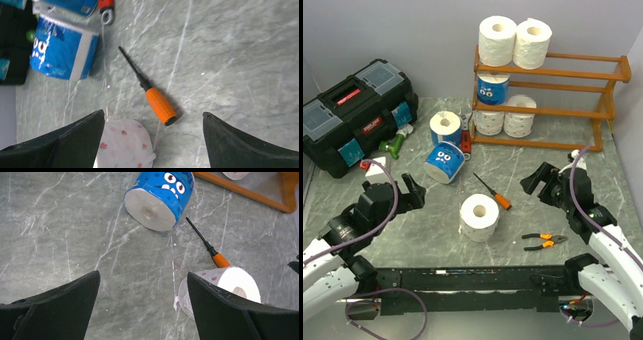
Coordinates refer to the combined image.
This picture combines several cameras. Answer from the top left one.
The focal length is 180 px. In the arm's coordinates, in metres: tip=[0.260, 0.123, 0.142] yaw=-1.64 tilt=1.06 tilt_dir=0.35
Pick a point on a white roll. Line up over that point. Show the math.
White roll: at (122, 154)
Spot straight below the gripper: (211, 108)
Error right in the picture ~ -0.101 m
Error up in the picture ~ -0.063 m
Picture right, in the arm's axes = (cos(yaw), sin(yaw)) = (cos(-1.64), sin(-1.64)) = (-0.069, -0.998)
Picture up, in the arm's axes = (-sin(yaw), cos(yaw)) = (0.998, -0.069)
Move = error right * picture right + error up * picture up = -0.101 * (-0.069, -0.998) + (-0.063) * (0.998, -0.069) = (-0.056, 0.105) m
New position = tip + move = (0.260, 0.123) + (-0.056, 0.105) = (0.204, 0.228) m
Distance to move = sqrt((-0.056)**2 + 0.105**2) = 0.119 m
Lined up before the move (within 0.02 m)? 0.119 >= 0.02, so no
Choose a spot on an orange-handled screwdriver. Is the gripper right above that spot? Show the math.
Orange-handled screwdriver: at (154, 97)
Spot straight below the gripper: (211, 108)
Error right in the picture ~ -0.081 m
Error up in the picture ~ 0.016 m
Picture right, in the arm's axes = (cos(yaw), sin(yaw)) = (cos(-1.64), sin(-1.64)) = (-0.069, -0.998)
Picture up, in the arm's axes = (-sin(yaw), cos(yaw)) = (0.998, -0.069)
Move = error right * picture right + error up * picture up = -0.081 * (-0.069, -0.998) + 0.016 * (0.998, -0.069) = (0.022, 0.080) m
New position = tip + move = (0.260, 0.123) + (0.022, 0.080) = (0.282, 0.203) m
Distance to move = sqrt(0.022**2 + 0.080**2) = 0.083 m
Lined up (within 0.02 m)? 0.083 >= 0.02, so no
